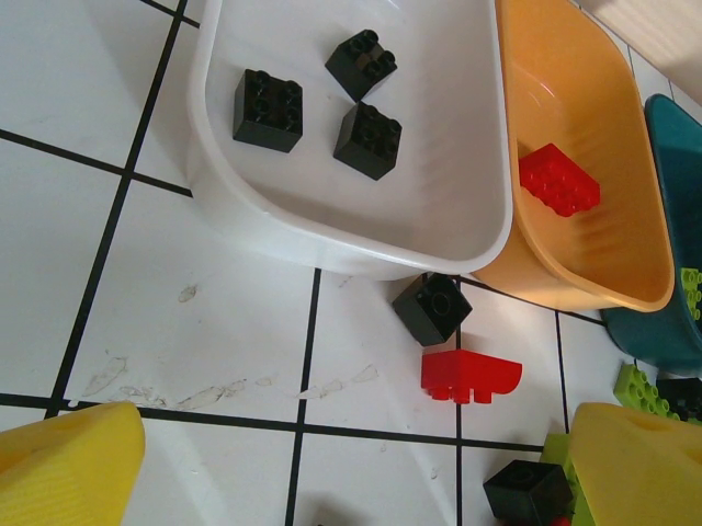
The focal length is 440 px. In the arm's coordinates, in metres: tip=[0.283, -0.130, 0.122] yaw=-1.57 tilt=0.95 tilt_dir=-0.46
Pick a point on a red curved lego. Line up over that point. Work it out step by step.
Red curved lego: pixel (452, 373)
Going straight down, the gripper lands at: (213, 423)
Error right in the picture ≈ 0.114 m
Error up in the picture ≈ 0.026 m
Picture right, in the arm's axes = (cos(yaw), sin(yaw)) = (cos(-1.57), sin(-1.57)) = (0.001, -1.000)
Picture up, in the arm's axes = (-sin(yaw), cos(yaw)) = (1.000, 0.001)
Move = error right × picture right + error up × picture up = 0.114 × (0.001, -1.000) + 0.026 × (1.000, 0.001) = (0.026, -0.114) m
Target = tip + move = (0.283, -0.130) + (0.026, -0.114) = (0.309, -0.244) m
Length of the move = √(0.026² + (-0.114)²) = 0.117 m
Lined up before the move (within 0.02 m)? 0.117 ≥ 0.02, so no
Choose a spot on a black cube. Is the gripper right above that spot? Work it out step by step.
Black cube: pixel (432, 307)
Going straight down, the gripper lands at: (213, 423)
Error right in the picture ≈ 0.106 m
Error up in the picture ≈ 0.060 m
Picture right, in the arm's axes = (cos(yaw), sin(yaw)) = (cos(-1.57), sin(-1.57)) = (0.001, -1.000)
Picture up, in the arm's axes = (-sin(yaw), cos(yaw)) = (1.000, 0.001)
Move = error right × picture right + error up × picture up = 0.106 × (0.001, -1.000) + 0.060 × (1.000, 0.001) = (0.060, -0.106) m
Target = tip + move = (0.283, -0.130) + (0.060, -0.106) = (0.343, -0.236) m
Length of the move = √(0.060² + (-0.106)²) = 0.122 m
Lined up (within 0.02 m)? 0.122 ≥ 0.02, so no
